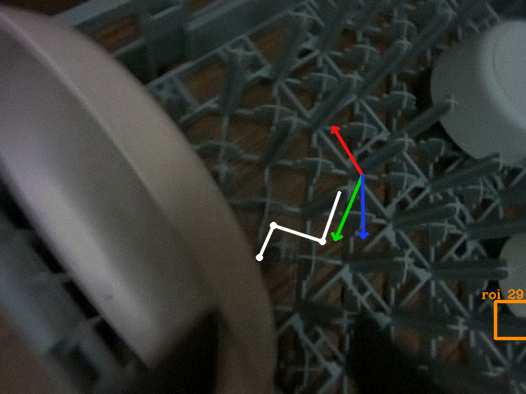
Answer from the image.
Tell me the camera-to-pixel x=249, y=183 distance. 28.4 centimeters
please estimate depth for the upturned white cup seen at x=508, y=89 24.2 centimeters
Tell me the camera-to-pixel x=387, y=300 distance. 27.8 centimeters
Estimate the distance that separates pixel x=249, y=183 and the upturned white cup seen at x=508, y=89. 20.2 centimeters
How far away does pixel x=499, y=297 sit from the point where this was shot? 28.6 centimeters
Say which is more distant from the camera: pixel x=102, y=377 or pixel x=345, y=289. Pixel x=345, y=289
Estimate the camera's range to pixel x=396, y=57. 24.6 centimeters
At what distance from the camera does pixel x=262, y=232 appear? 27.5 centimeters
